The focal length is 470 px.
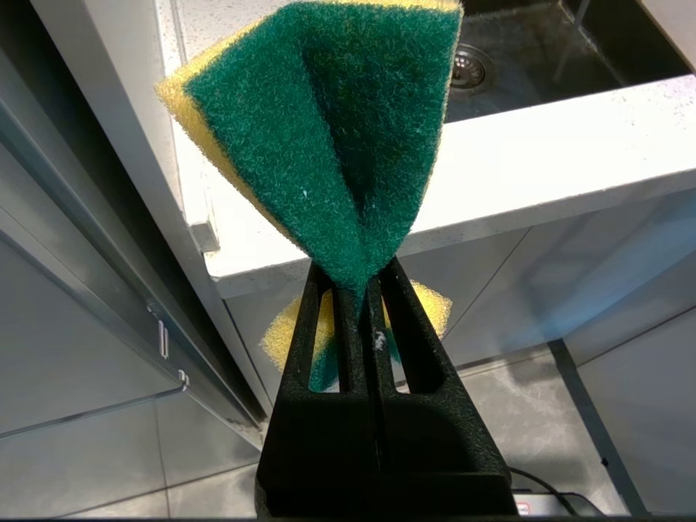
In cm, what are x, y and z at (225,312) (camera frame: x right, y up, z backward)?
(-11.4, -4.8, -42.9)

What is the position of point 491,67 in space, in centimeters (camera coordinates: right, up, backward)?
(23.6, 32.1, -79.6)

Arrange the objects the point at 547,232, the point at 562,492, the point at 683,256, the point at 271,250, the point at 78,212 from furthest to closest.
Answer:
the point at 562,492, the point at 683,256, the point at 547,232, the point at 271,250, the point at 78,212

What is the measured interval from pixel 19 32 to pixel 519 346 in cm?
104.1

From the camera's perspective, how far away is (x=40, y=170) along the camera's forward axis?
8.05 inches

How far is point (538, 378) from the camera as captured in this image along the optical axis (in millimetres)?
1129

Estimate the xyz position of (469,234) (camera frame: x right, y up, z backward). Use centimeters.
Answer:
(10.3, 2.2, -41.0)

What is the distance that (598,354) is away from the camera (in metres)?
1.02

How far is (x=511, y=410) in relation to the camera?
1090 millimetres

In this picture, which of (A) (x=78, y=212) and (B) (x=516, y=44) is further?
(B) (x=516, y=44)

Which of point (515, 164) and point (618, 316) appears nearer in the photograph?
point (515, 164)

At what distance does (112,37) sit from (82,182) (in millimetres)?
75

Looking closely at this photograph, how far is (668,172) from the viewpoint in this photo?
0.42m

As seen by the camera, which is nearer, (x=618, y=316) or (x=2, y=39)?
(x=2, y=39)

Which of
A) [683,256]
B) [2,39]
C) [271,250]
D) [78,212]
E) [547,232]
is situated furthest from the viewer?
[683,256]

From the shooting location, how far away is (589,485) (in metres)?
1.03

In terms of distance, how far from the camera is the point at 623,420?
3.282ft

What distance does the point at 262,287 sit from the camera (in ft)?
1.27

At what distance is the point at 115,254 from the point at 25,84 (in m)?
0.11

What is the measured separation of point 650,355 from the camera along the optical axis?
88.8 centimetres

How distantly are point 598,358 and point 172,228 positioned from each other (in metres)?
0.99

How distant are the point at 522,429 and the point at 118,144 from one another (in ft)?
3.53

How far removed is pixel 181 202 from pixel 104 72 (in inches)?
4.90
